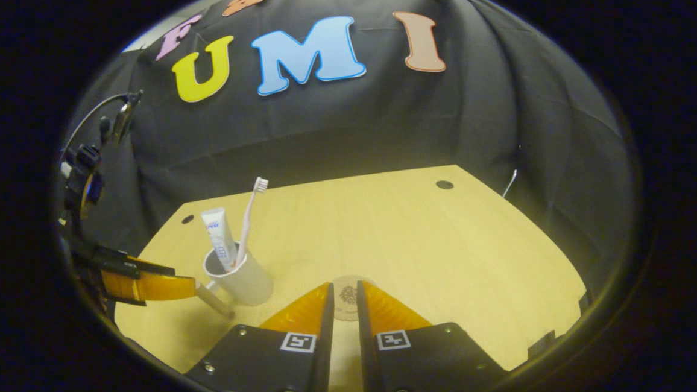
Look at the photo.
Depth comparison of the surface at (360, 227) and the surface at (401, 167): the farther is the surface at (401, 167).
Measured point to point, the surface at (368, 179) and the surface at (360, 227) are 9.9 in apart.
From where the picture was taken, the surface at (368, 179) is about 24.2 in away.
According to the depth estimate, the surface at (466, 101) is 19.4 in from the camera.
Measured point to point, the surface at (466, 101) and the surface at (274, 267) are 30.4 in apart.
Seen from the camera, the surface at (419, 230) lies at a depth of 14.7 in.
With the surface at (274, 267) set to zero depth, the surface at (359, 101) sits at 7.7 in.
